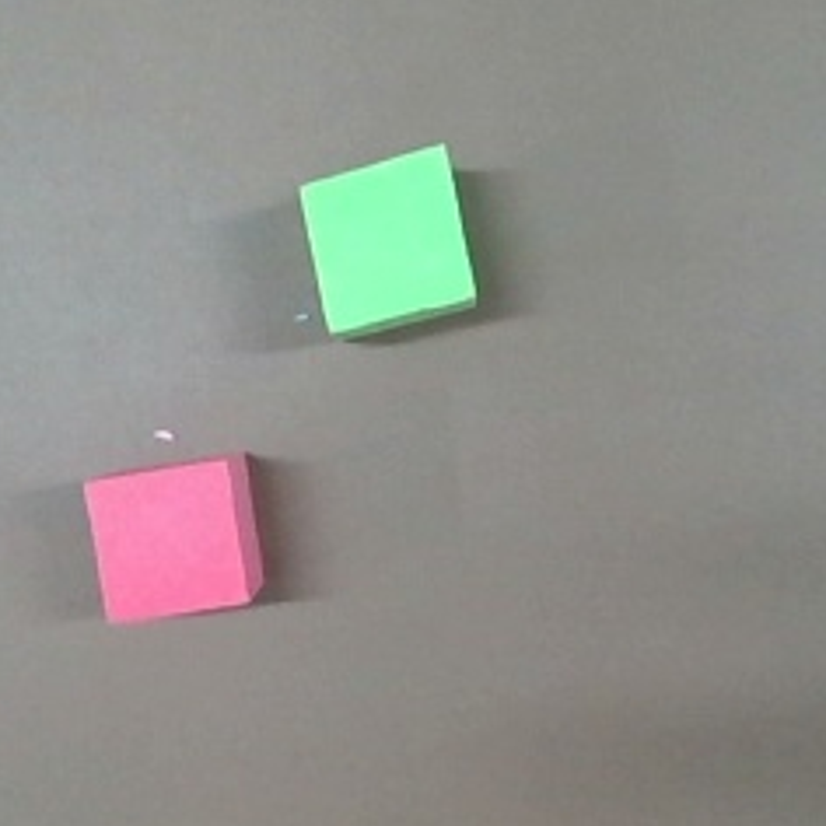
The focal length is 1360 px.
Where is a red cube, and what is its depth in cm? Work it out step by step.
Pixel: (169, 537)
Edge pixels: (165, 467), (189, 612)
Size in pixels = sqrt((189 - 165)^2 + (612 - 467)^2) = 147 px
True size: about 6.1 cm
Distance = focal length * true size / size in pixels = 1360 * 6.1 / 147 = 56.4 cm
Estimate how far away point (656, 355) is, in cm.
59.2
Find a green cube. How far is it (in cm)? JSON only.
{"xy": [386, 239], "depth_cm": 54.1}
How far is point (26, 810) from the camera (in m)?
0.64
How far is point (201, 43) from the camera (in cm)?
58.2
